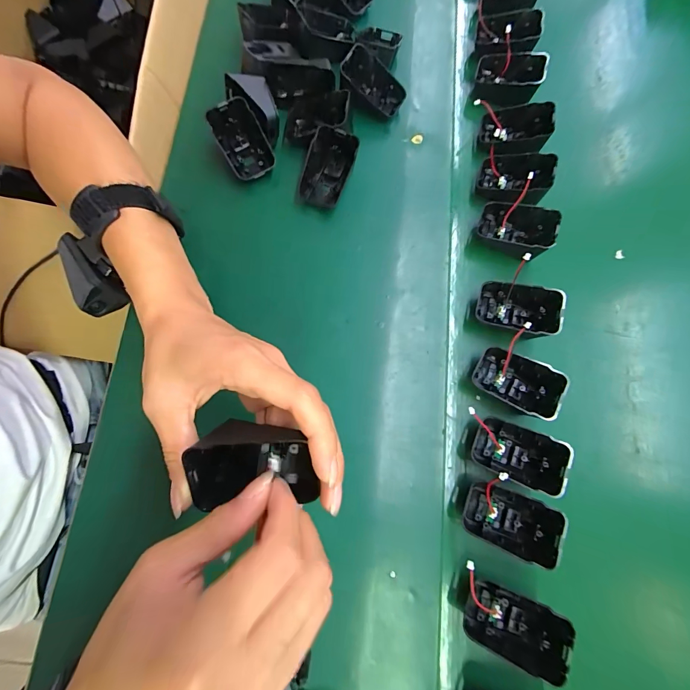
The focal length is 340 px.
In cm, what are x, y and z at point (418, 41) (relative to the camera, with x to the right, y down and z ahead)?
(8.7, -35.9, 40.4)

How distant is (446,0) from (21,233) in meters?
0.541

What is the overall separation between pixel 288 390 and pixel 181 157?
0.311 meters

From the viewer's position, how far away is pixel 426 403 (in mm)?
301

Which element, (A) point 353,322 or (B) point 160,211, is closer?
(B) point 160,211

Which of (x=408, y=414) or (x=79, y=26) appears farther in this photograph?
(x=79, y=26)

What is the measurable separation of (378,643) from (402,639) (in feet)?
0.064

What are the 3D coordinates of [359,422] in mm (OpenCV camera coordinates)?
(13, 68, 298)

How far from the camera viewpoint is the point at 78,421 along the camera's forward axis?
0.372m

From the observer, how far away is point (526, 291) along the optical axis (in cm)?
30.9

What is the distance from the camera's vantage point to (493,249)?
0.347m

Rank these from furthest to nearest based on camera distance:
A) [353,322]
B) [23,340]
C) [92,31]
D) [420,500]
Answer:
[92,31] → [23,340] → [353,322] → [420,500]

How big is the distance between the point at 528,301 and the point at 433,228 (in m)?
0.113

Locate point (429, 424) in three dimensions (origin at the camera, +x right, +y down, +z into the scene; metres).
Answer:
(0.073, 0.069, 0.296)

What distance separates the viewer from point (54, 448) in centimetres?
32.9

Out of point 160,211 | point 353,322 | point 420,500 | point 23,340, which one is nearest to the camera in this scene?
point 160,211

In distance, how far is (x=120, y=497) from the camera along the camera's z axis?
1.021ft

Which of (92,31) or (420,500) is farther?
(92,31)

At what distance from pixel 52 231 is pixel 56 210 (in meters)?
0.025

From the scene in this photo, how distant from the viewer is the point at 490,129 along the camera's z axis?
0.377 meters

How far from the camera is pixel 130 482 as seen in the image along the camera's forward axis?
320 mm

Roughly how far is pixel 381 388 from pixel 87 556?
27.6 centimetres

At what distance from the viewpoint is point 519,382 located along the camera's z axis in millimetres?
304
